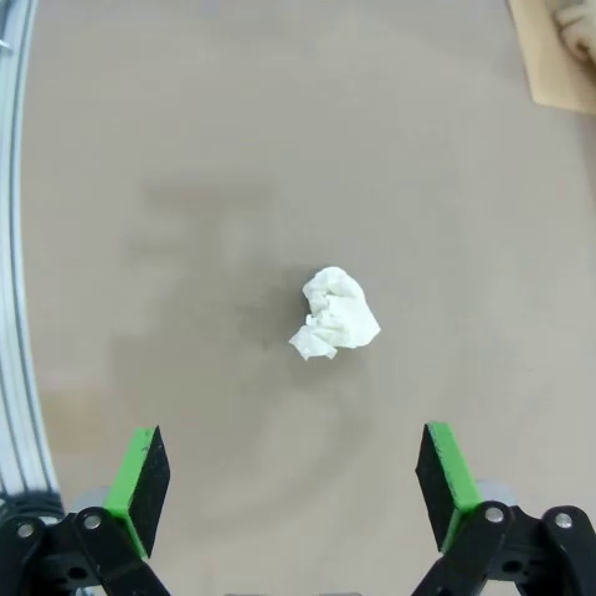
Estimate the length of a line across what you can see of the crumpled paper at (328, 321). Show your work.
True size ~ 4.6 cm
Endpoints: (309, 281), (341, 348)
Apparent size = sqrt((341 - 309)**2 + (348 - 281)**2) = 74 px
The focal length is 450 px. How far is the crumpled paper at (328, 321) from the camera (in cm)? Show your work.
Distance = focal length * true size / apparent size = 450 * 4.6 / 74 = 28.0 cm
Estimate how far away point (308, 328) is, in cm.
26.5
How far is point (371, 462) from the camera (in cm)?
31.4
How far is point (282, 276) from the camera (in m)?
0.288
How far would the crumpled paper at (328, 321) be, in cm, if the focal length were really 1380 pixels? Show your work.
Distance = focal length * true size / apparent size = 1380 * 4.6 / 74 = 85.8 cm
